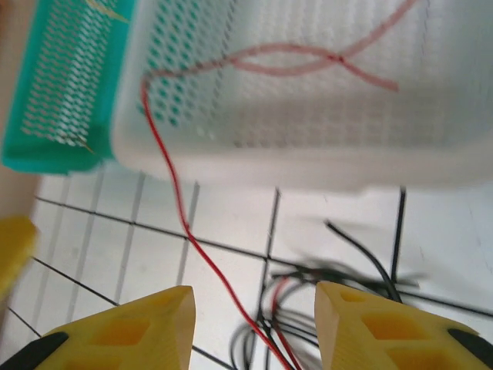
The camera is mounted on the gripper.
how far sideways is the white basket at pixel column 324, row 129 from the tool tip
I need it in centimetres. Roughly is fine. 6 centimetres right
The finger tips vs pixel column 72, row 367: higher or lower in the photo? higher
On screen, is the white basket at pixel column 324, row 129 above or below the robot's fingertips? above
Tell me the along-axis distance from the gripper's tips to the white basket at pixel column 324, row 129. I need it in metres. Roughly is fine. 0.18 metres
